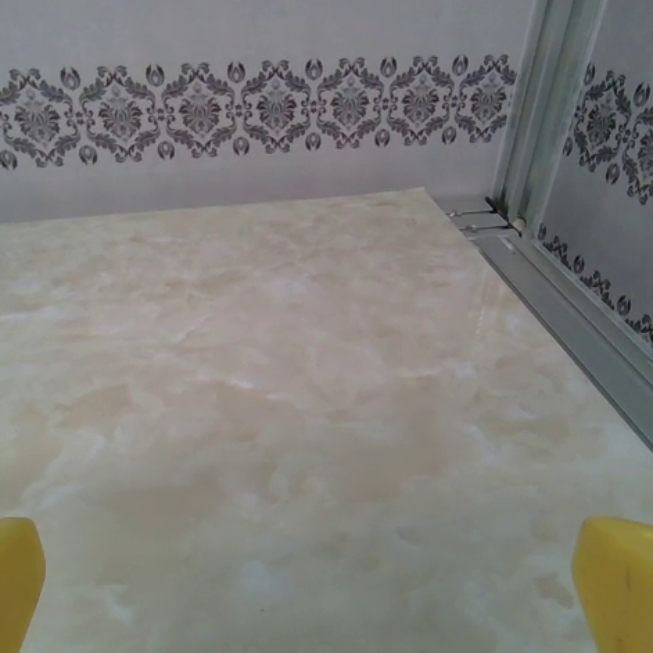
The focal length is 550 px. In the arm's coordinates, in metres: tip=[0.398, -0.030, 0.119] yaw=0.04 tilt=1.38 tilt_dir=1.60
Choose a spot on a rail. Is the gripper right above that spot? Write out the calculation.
Rail: pixel (613, 361)
Where the gripper would land: below the picture
Gap right in the picture ≈ 0.175 m
Gap up in the picture ≈ 0.182 m
Picture right, in the arm's axes = (cos(yaw), sin(yaw)) = (cos(0.04), sin(0.04)) = (0.999, 0.040)
Picture up, in the arm's axes = (-sin(yaw), cos(yaw)) = (-0.040, 0.999)
Move = gap right × picture right + gap up × picture up = 0.175 × (0.999, 0.040) + 0.182 × (-0.040, 0.999) = (0.168, 0.189) m
Goal = tip + move = (0.398, -0.030) + (0.168, 0.189) = (0.566, 0.159) m
Length of the move = √(0.168² + 0.189²) = 0.253 m
Lined up (within 0.02 m)? 0.253 ≥ 0.02, so no
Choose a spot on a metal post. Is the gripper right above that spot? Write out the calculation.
Metal post: pixel (546, 97)
Where the gripper would land: below the picture
Gap right in the picture ≈ 0.190 m
Gap up in the picture ≈ 0.402 m
Picture right, in the arm's axes = (cos(yaw), sin(yaw)) = (cos(0.04), sin(0.04)) = (0.999, 0.040)
Picture up, in the arm's axes = (-sin(yaw), cos(yaw)) = (-0.040, 0.999)
Move = gap right × picture right + gap up × picture up = 0.190 × (0.999, 0.040) + 0.402 × (-0.040, 0.999) = (0.174, 0.409) m
Goal = tip + move = (0.398, -0.030) + (0.174, 0.409) = (0.572, 0.379) m
Length of the move = √(0.174² + 0.409²) = 0.444 m
Lined up (within 0.02 m)? 0.444 ≥ 0.02, so no
